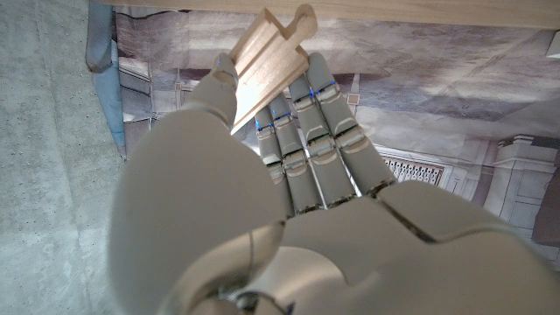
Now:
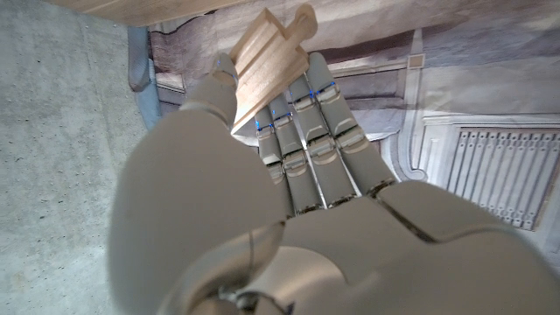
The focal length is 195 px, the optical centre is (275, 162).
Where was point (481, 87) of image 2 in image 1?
[394, 127]
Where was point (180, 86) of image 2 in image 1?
[145, 74]
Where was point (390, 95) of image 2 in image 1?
hidden
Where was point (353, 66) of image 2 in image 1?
hidden
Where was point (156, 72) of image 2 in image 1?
[119, 55]
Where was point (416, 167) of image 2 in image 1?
hidden
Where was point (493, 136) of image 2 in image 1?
[399, 165]
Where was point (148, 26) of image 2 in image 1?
[113, 6]
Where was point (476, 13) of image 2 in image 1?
[395, 72]
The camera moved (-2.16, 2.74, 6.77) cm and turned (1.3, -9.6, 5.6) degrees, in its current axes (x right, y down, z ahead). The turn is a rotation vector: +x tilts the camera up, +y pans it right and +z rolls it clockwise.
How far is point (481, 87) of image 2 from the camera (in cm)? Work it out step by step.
Same point in image 1: (394, 127)
Lens distortion: small
Without the rotation = (394, 127) rotated by (-1.3, 9.6, -5.6) degrees = (439, 113)
Shift in x = 439 - 481 = -42 px
Pixels from centre = 439 - 275 = 164 px
Depth = (focal length * move right - pixels from centre * move ahead) / shift = (195 * (-2.16) - 164 * 6.77) / (-42) = (-421.2 - 1110.28) / (-42) = -1531.48 / (-42) = 36.5 cm
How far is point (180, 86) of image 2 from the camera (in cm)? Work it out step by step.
Same point in image 1: (145, 74)
Lens distortion: small, but non-square pixels can throw off triangulation
Depth by eye ≈ 81.6 cm
